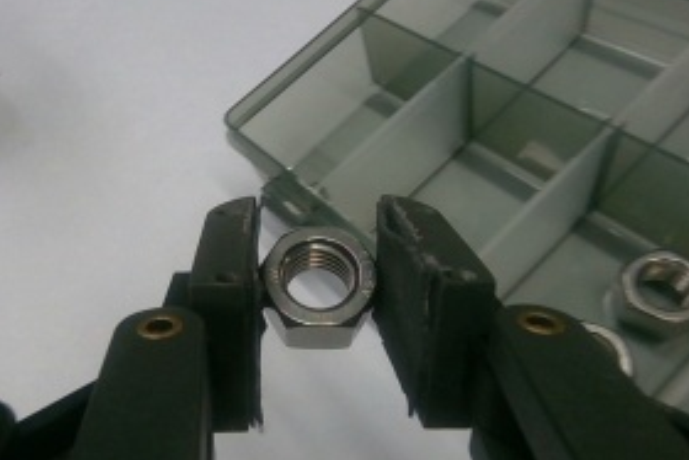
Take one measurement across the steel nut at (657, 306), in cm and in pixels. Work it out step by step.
Real size: about 2.2 cm
Edge pixels: (645, 332), (681, 259)
Size in pixels = sqrt((681 - 645)^2 + (332 - 259)^2) = 81 px
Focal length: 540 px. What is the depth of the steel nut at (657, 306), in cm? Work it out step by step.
Depth = focal length * real size / size in pixels = 540 * 2.2 / 81 = 14.7 cm
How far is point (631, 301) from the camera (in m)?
0.144
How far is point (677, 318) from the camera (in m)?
0.139
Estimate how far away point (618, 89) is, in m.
0.189
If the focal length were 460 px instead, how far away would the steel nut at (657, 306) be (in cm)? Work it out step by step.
Depth = focal length * real size / size in pixels = 460 * 2.2 / 81 = 12.5 cm
